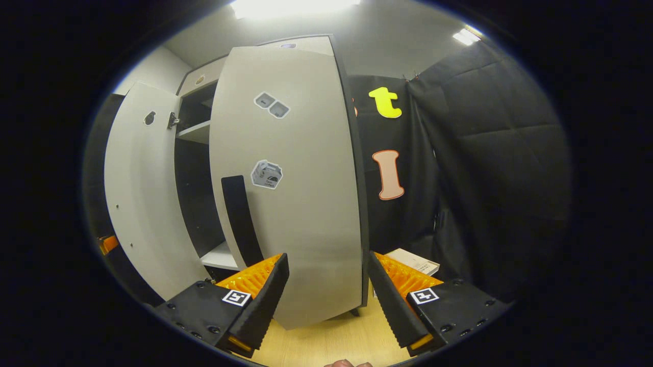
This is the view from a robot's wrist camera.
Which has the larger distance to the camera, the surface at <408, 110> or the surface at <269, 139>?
the surface at <408, 110>
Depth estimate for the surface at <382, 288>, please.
9.1 cm
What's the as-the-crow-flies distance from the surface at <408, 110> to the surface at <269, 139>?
99.4 cm
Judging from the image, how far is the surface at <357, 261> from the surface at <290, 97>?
41.3 cm
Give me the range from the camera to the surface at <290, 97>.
26.0 cm
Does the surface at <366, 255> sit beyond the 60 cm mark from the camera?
no
